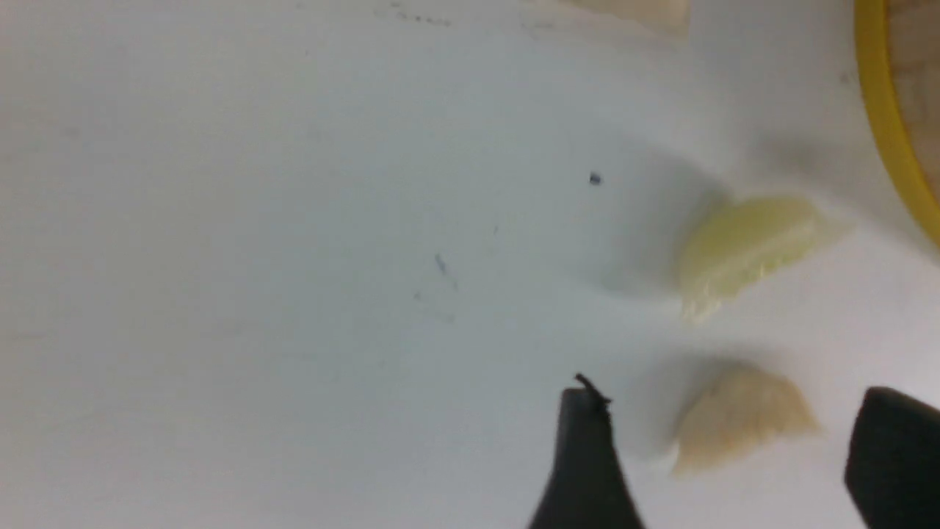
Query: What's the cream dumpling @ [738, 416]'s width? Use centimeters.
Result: 3.2 cm
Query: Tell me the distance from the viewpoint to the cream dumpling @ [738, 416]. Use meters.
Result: 0.245 m
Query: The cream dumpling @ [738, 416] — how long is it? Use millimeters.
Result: 50 mm
